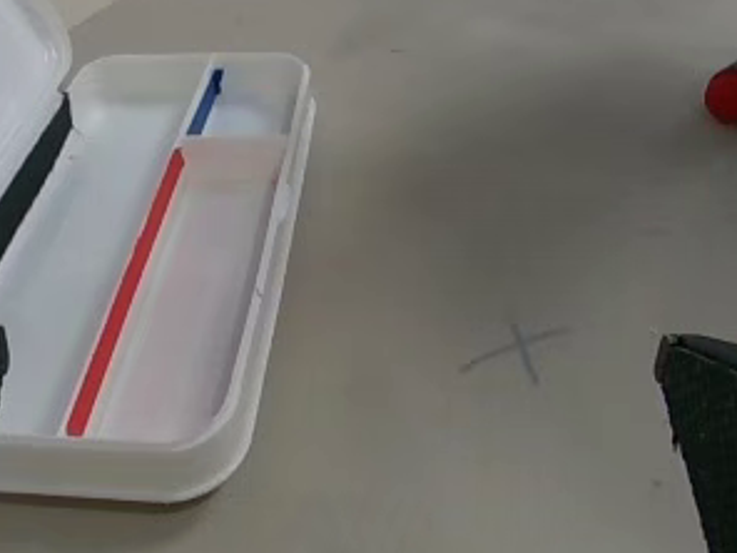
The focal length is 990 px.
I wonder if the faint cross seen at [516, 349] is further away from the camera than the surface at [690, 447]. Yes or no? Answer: Yes.
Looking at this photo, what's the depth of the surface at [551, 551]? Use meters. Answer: Approx. 0.201 meters.
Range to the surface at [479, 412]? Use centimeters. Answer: Approx. 23.1 centimeters.
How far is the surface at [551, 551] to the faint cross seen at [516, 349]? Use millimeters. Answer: Approx. 60 millimeters.
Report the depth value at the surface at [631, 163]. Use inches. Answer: Approx. 12.5 inches.
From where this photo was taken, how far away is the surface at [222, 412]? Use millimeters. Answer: Approx. 207 millimeters.
